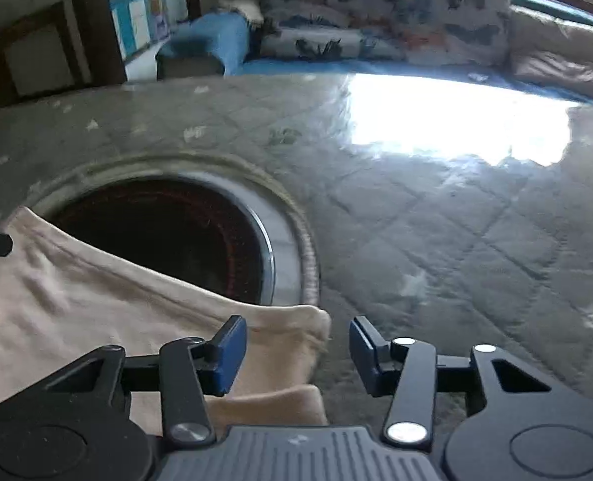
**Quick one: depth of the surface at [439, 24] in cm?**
133.1 centimeters

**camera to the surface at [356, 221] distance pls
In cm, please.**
25.8 centimeters

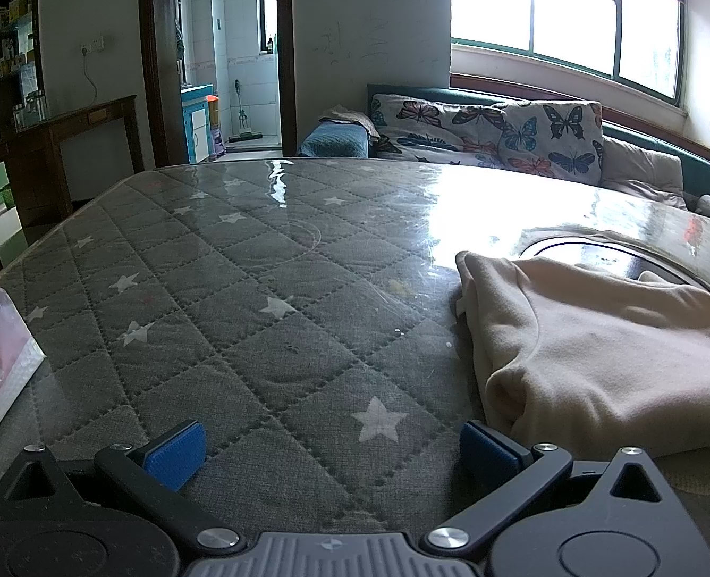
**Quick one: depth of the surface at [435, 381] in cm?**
18.6 centimeters

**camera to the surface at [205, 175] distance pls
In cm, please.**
49.2 centimeters

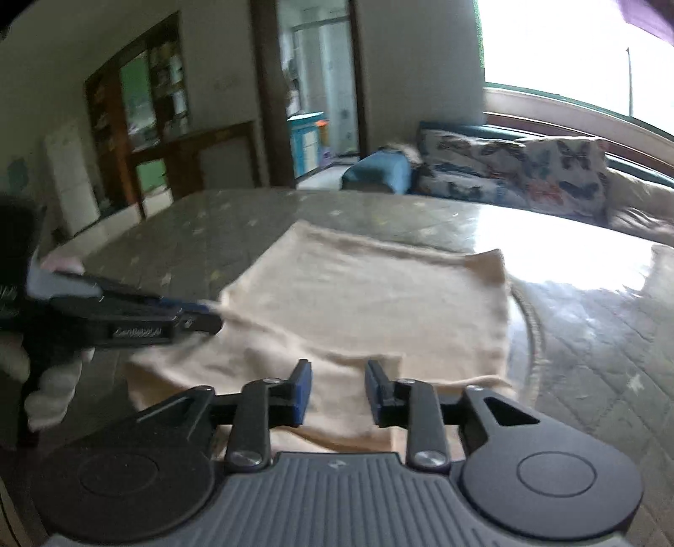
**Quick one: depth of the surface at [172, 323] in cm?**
18.3 centimeters

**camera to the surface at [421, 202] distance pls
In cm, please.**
53.4 centimeters

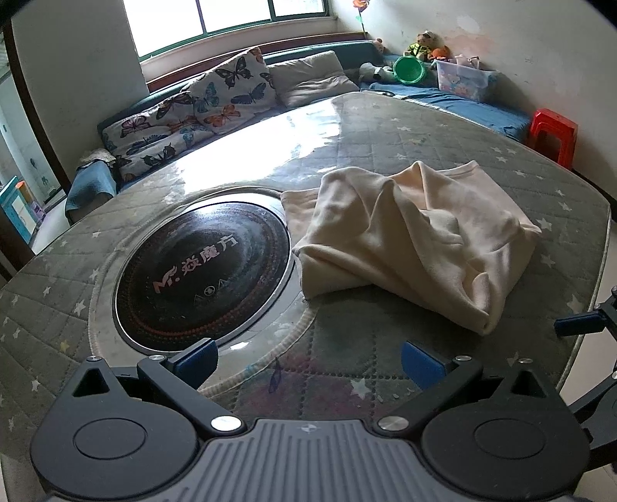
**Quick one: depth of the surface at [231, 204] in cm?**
37.7 centimeters

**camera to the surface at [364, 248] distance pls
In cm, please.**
24.5 centimeters

